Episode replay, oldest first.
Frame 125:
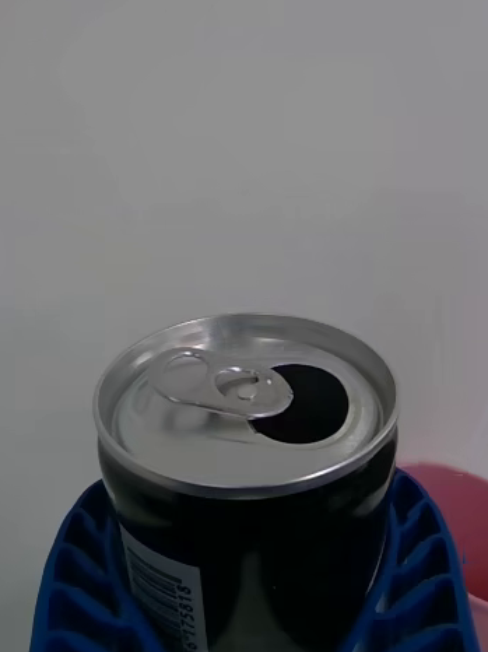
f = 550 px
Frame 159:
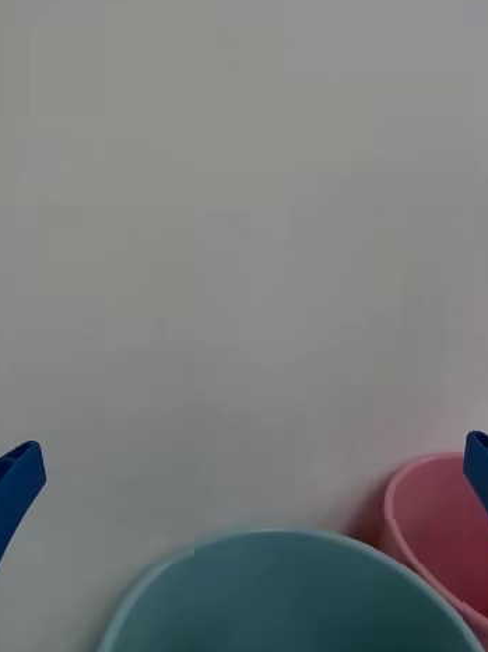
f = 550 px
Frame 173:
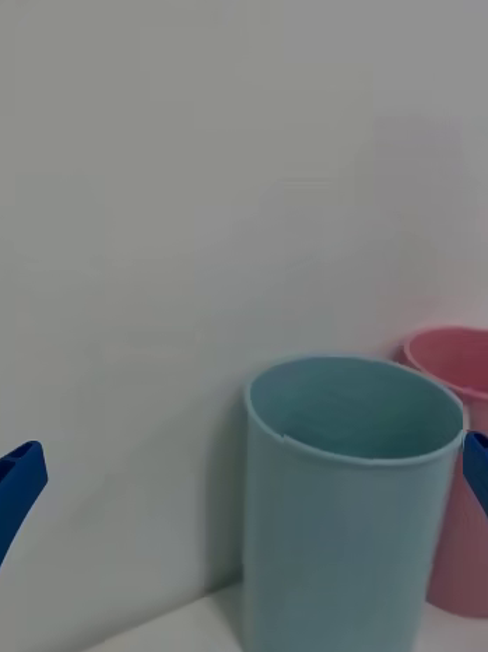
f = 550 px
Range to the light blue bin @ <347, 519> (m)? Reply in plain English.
0.364 m or so.

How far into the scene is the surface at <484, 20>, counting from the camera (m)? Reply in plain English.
Approximately 0.462 m.

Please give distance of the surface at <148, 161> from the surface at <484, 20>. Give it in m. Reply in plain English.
approx 0.333 m

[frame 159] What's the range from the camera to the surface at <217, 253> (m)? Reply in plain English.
The surface at <217, 253> sits about 0.236 m away.

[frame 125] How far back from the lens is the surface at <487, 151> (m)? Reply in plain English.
The depth is 0.371 m.

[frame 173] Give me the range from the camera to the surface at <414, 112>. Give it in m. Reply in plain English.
0.456 m or so.

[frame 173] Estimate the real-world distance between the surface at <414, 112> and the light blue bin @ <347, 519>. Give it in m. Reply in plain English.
My estimate is 0.332 m.

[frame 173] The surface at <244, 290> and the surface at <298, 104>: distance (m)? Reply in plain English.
Best guess: 0.146 m.

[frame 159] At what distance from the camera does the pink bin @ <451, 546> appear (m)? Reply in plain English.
Somewhere near 0.390 m.

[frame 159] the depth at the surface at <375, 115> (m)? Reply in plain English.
The depth is 0.256 m.

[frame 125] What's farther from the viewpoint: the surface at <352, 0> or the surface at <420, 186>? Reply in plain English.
Looks like the surface at <420, 186>.

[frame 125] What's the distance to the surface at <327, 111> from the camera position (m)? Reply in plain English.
Around 0.292 m.

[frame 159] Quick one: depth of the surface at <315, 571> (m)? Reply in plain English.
Close to 0.301 m.

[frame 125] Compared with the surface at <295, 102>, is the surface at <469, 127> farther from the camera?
Yes

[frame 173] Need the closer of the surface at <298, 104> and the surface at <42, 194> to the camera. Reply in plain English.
Going with the surface at <42, 194>.

